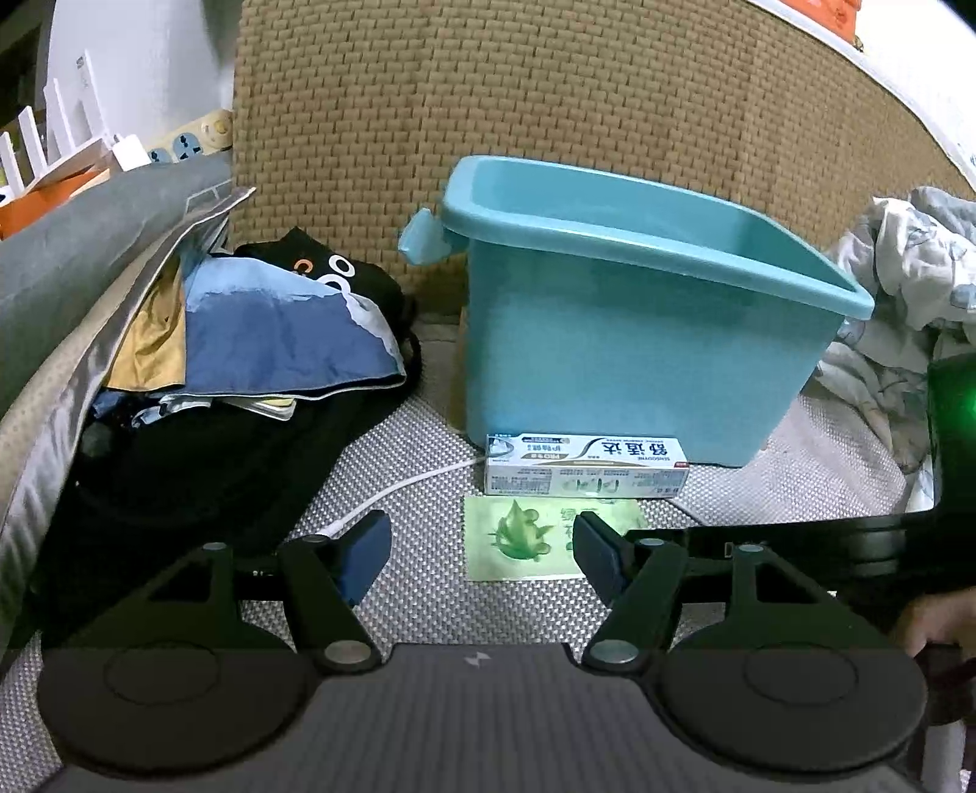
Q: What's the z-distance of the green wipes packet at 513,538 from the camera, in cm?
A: 23.7 centimeters
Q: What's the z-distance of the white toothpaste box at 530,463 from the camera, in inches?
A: 9.9 inches
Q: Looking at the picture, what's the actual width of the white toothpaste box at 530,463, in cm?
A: 3.6 centimeters
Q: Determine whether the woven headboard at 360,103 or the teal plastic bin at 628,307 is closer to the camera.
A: The teal plastic bin
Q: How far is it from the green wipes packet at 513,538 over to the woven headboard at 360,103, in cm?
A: 40.2 centimeters
